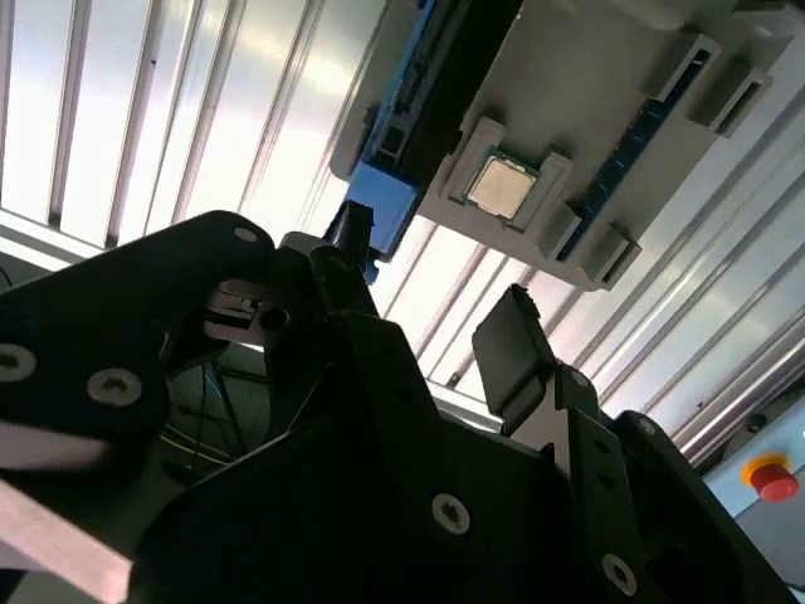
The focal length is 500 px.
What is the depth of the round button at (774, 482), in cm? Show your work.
Physical size ≈ 2.7 cm
Edge pixels: (758, 491), (790, 474)
Size in pixels = √((790 − 758)² + (491 − 474)²) = 36 px
Distance from the camera = focal length × physical size ÷ size in pixels = 500 × 2.7 ÷ 36 = 37.5 cm
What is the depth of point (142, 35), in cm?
28.9
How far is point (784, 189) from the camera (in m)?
0.323
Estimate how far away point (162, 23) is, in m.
0.286
